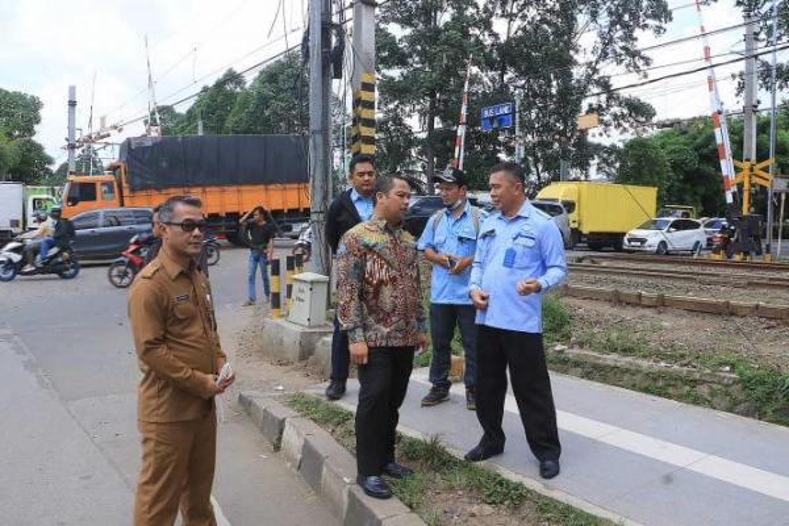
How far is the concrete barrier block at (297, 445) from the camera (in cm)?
475.4
